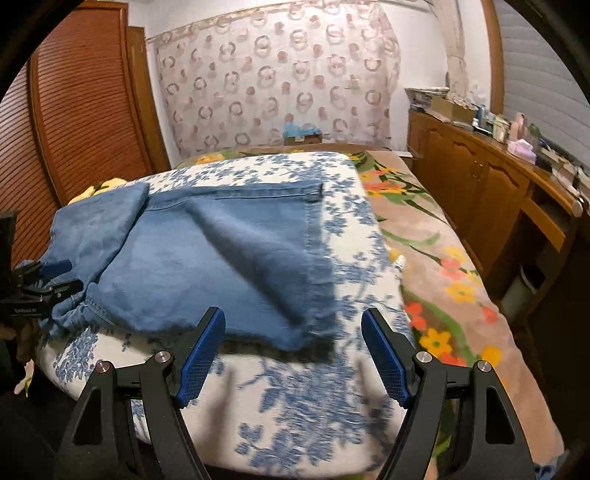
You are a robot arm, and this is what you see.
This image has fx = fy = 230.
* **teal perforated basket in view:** No
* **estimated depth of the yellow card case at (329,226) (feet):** No yellow card case visible
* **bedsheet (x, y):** (295,406)
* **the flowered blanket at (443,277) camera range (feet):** 1.6
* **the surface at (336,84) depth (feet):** 5.2
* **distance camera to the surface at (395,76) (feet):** 4.7
